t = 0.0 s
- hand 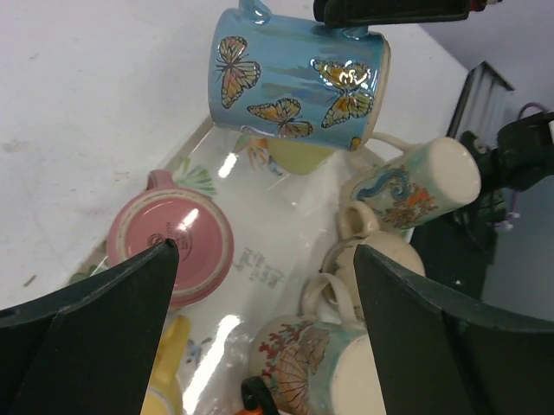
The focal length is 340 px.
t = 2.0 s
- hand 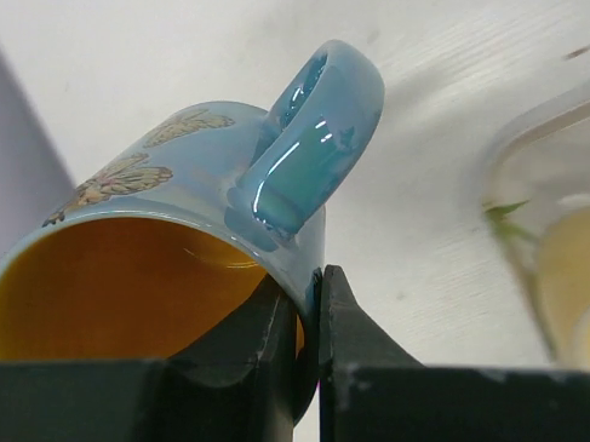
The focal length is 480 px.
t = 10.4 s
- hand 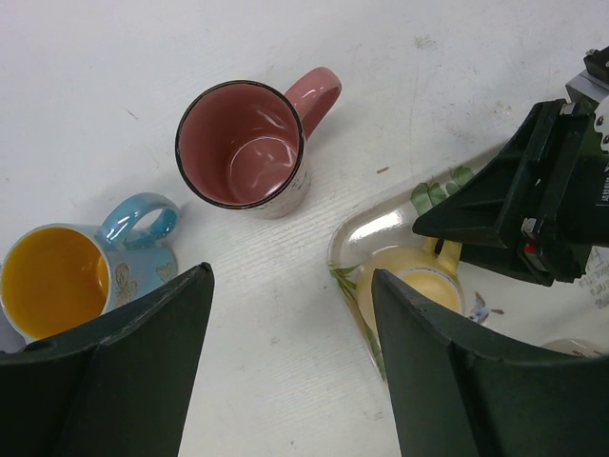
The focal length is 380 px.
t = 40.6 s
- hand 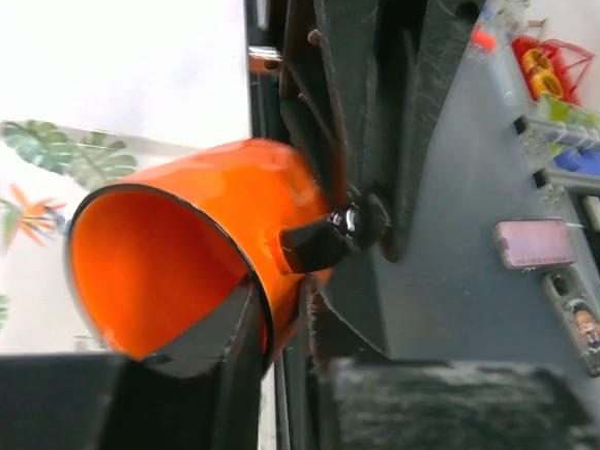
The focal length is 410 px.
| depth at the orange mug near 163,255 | 181 mm |
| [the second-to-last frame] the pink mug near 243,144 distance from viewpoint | 353 mm |
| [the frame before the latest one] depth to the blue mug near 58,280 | 295 mm |
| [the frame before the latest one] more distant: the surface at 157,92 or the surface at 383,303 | the surface at 157,92 |
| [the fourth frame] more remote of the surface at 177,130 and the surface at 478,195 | the surface at 478,195 |
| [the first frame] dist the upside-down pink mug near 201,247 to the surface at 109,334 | 146 mm |
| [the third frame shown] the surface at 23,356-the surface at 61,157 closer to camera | the surface at 23,356 |
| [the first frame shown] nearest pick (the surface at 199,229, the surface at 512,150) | the surface at 199,229 |
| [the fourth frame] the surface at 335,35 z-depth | 123 mm |
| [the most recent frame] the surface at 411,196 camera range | 140 mm |
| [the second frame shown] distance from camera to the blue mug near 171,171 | 125 mm |
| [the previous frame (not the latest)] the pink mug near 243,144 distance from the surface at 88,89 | 179 mm |
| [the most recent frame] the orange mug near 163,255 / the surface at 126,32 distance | 486 mm |
